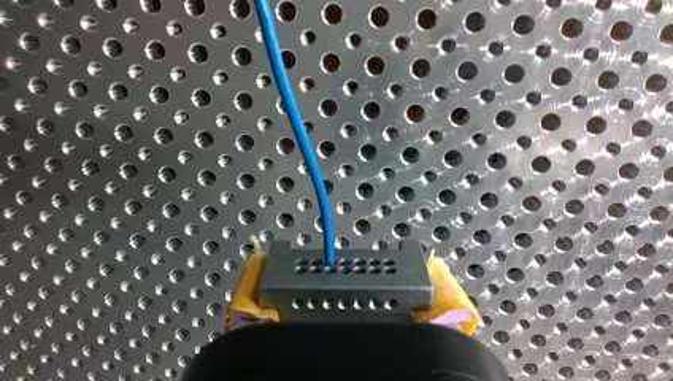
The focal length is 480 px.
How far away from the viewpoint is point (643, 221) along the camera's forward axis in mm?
231

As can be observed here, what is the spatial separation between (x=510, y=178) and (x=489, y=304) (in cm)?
7.1

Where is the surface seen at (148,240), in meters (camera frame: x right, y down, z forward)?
(-0.103, 0.020, 0.259)

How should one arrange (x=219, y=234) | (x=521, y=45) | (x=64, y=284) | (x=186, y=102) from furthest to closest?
(x=64, y=284) > (x=219, y=234) > (x=186, y=102) > (x=521, y=45)

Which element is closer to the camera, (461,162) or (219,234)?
(461,162)

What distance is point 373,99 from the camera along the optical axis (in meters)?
0.22

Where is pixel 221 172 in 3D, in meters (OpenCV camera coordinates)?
(-0.059, -0.016, 0.240)

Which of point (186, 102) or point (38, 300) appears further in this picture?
point (38, 300)

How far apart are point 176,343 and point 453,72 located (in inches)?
8.57

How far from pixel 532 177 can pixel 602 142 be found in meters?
0.03

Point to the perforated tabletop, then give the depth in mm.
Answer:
(538,159), 226 mm

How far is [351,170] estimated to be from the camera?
237 millimetres

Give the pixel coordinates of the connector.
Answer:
(346, 278)

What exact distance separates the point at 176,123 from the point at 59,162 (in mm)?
71

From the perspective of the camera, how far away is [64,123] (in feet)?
0.78

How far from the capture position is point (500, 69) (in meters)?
0.21

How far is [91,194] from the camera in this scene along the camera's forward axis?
25.1 cm

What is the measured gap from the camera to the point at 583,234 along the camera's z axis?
23.7 centimetres

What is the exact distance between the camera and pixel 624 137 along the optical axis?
216 mm
